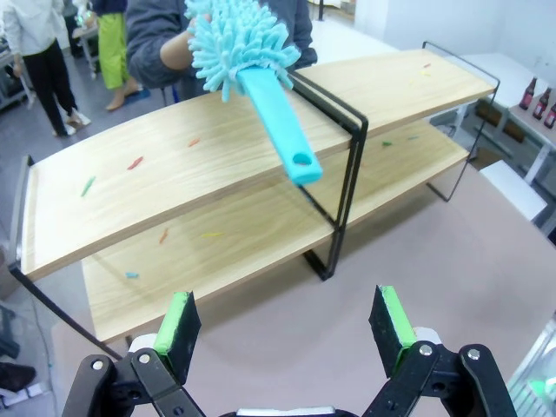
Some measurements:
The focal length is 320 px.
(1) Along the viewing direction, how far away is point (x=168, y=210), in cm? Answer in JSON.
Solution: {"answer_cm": 29.1}
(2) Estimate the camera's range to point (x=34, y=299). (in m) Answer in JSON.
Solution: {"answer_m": 1.441}
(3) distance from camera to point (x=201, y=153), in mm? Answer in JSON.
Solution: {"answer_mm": 345}
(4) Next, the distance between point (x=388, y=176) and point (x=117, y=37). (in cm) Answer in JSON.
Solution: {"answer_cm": 292.7}
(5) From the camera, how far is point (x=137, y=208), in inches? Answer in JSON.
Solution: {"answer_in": 11.5}
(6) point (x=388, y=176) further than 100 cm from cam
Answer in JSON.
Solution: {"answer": false}
